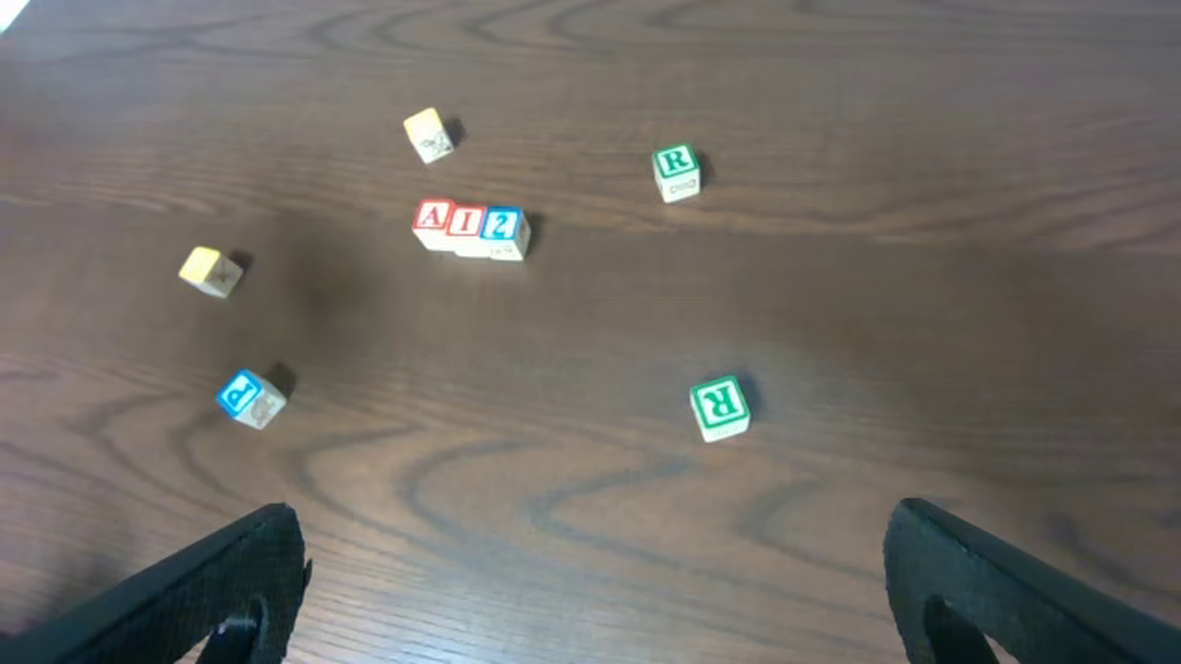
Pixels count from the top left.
> i wonder if the block at column 715, row 397 is wider than 5 cm
no
